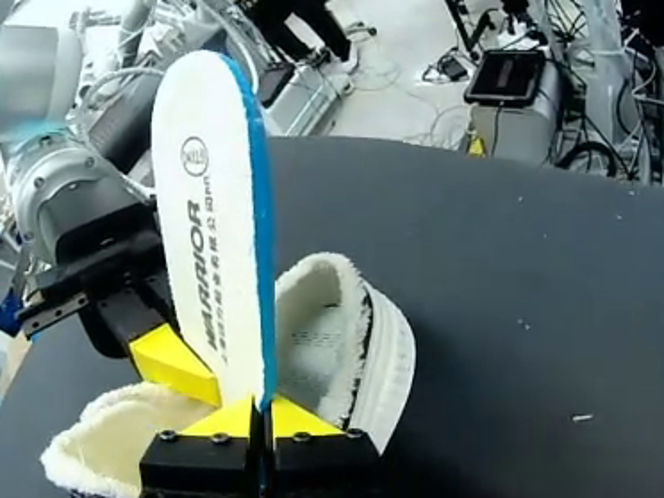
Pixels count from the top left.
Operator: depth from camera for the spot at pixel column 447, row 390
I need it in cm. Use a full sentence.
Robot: The z-distance from the camera to the spot at pixel column 447, row 390 is 16.0 centimeters.
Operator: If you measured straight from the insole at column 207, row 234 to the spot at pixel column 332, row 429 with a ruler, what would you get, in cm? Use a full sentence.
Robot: The real-world distance between the insole at column 207, row 234 and the spot at pixel column 332, row 429 is approximately 6.3 centimeters.
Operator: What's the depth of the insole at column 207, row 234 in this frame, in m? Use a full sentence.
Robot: The insole at column 207, row 234 sits 0.101 meters from the camera.
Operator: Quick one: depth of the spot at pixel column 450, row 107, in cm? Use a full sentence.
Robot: Measured from the camera, the spot at pixel column 450, row 107 is 148.3 centimeters away.
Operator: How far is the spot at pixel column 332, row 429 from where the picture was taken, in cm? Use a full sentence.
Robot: The spot at pixel column 332, row 429 has a depth from the camera of 9.0 centimeters.
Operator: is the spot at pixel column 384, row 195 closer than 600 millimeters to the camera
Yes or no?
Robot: yes
